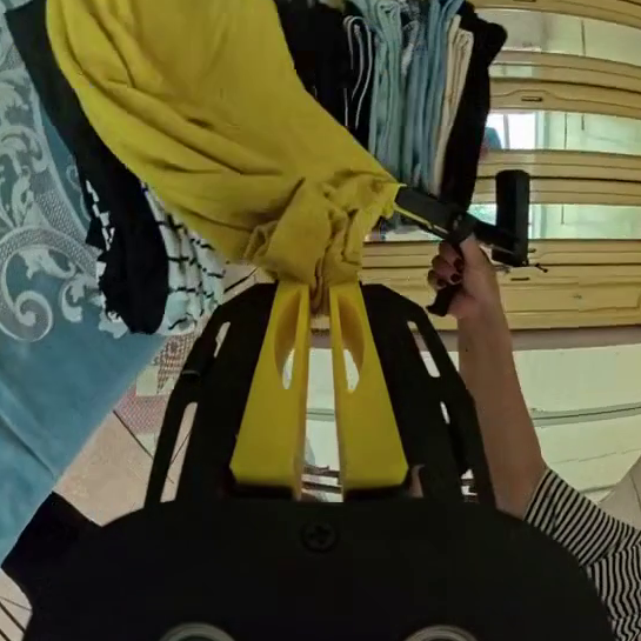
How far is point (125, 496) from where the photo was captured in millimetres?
953

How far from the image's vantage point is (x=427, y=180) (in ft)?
1.757

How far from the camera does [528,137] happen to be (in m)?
1.119

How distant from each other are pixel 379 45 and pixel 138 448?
1.333 m

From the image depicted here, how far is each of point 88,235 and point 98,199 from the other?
3.3cm

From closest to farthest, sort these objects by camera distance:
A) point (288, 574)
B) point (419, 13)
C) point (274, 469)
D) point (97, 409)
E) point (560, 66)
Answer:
point (288, 574), point (274, 469), point (97, 409), point (419, 13), point (560, 66)

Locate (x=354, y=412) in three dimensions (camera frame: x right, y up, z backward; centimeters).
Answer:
(0.8, -2.2, -7.7)

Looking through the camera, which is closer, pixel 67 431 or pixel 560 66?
pixel 67 431

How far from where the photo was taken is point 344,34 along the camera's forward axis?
412mm

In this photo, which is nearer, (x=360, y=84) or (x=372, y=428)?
(x=372, y=428)

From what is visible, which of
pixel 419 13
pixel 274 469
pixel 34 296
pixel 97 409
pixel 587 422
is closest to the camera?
pixel 274 469

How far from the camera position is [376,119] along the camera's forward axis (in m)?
0.496

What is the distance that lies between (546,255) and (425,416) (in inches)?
69.15

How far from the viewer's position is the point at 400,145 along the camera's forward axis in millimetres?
508

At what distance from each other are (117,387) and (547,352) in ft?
6.820

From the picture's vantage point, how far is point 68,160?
20.8 centimetres

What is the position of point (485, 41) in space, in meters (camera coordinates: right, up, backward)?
(0.276, 0.448, -0.378)

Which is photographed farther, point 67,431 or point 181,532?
point 67,431

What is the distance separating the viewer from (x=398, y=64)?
0.430 m

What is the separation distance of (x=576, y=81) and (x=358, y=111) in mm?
1250

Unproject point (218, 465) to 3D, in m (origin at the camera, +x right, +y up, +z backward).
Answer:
(-0.022, -0.031, -0.066)

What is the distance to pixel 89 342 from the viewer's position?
0.249m

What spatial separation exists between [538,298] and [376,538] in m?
1.903
